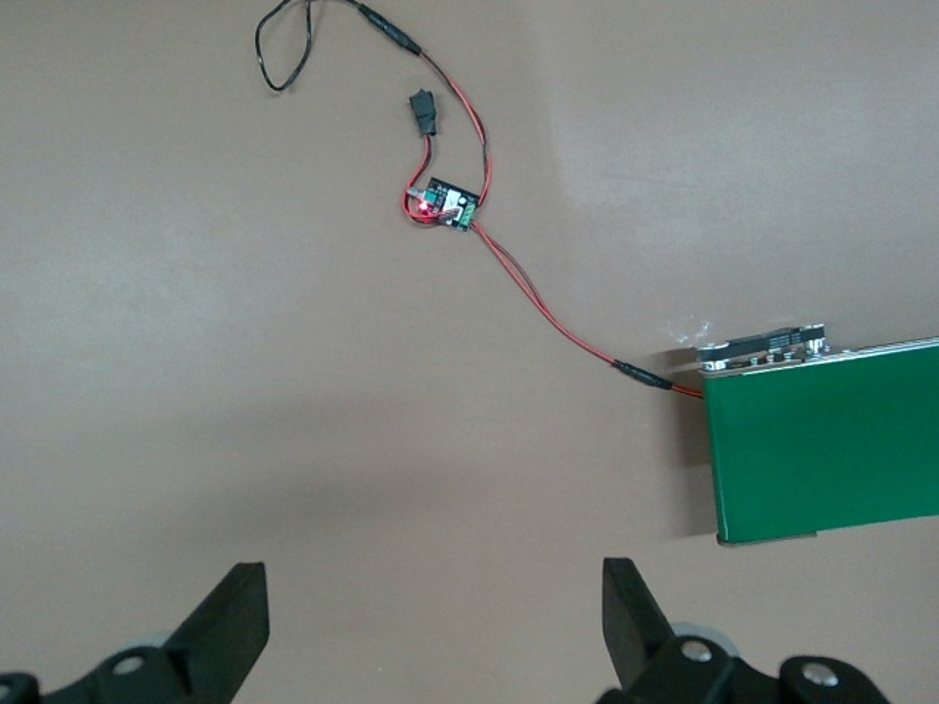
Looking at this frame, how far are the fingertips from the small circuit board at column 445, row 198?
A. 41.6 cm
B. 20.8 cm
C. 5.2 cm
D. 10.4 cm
A.
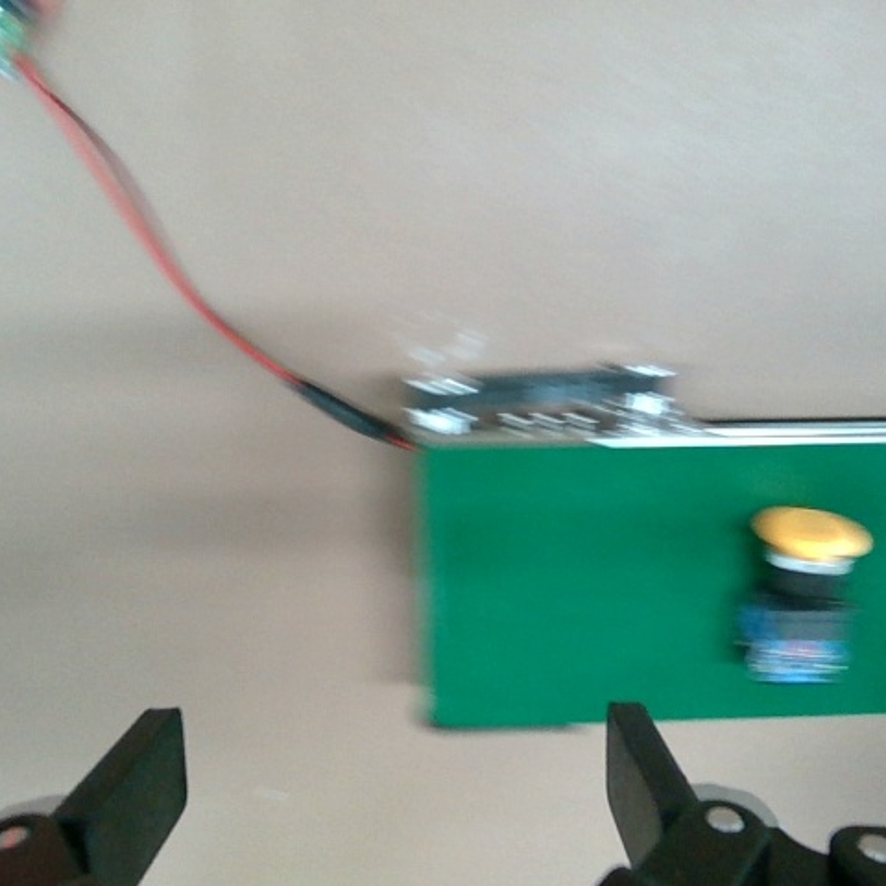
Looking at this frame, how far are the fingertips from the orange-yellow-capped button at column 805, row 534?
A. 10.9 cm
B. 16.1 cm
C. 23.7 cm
C.
